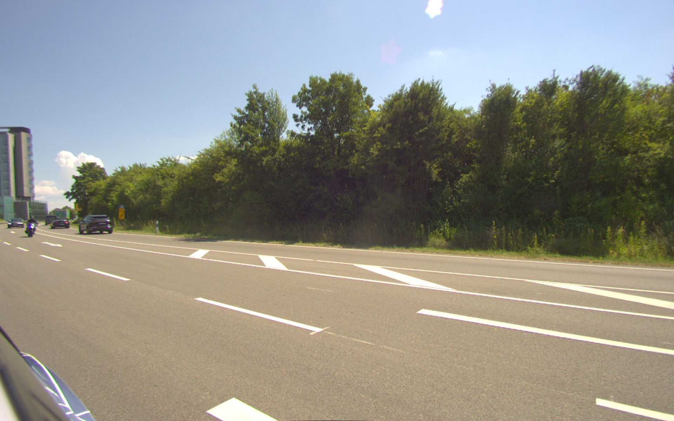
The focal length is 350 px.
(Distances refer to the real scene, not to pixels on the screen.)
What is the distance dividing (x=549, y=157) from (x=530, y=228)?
9.92 feet

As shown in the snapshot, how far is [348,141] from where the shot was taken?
21025 millimetres

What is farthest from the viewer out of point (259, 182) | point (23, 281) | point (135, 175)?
point (135, 175)

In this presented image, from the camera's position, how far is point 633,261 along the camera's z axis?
10495 millimetres

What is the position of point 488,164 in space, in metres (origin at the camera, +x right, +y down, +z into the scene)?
(7.44, -2.08, 16.65)

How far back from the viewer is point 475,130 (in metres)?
18.2

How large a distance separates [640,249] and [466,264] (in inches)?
253

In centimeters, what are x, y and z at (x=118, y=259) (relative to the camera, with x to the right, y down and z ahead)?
(-763, 175, 1252)

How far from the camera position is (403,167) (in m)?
17.8

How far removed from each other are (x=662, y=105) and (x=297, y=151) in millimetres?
18318

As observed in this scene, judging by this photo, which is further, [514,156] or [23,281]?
[514,156]

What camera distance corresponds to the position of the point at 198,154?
32.4m

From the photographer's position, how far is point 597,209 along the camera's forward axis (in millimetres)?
13467

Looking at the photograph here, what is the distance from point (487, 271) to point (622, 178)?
944 cm

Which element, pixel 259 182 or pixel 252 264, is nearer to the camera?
pixel 252 264

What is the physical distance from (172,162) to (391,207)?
31618 millimetres

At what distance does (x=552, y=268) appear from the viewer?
9187 mm

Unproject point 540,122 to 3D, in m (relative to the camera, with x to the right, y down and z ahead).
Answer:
(9.31, -3.76, 15.66)

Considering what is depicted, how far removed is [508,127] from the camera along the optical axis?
52.4 ft

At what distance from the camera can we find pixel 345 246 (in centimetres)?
1639

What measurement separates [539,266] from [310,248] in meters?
9.45

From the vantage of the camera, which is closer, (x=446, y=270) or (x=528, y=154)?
(x=446, y=270)

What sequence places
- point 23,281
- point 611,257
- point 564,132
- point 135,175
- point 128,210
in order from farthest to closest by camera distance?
point 135,175 > point 128,210 > point 564,132 > point 611,257 > point 23,281
